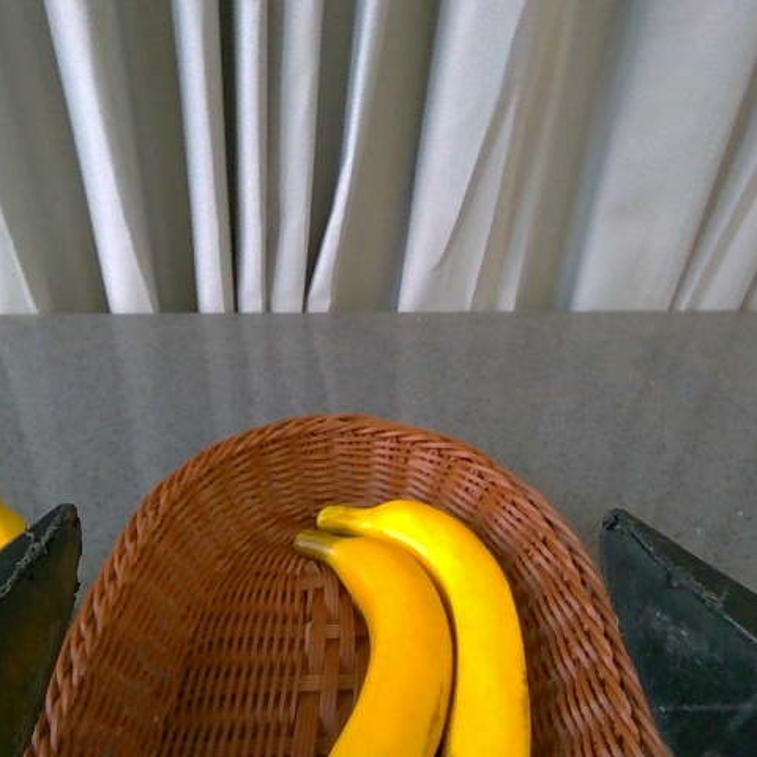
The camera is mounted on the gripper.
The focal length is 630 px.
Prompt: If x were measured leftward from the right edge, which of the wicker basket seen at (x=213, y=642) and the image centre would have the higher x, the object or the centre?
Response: The object.

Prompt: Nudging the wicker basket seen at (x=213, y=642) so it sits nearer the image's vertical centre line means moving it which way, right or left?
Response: Right.

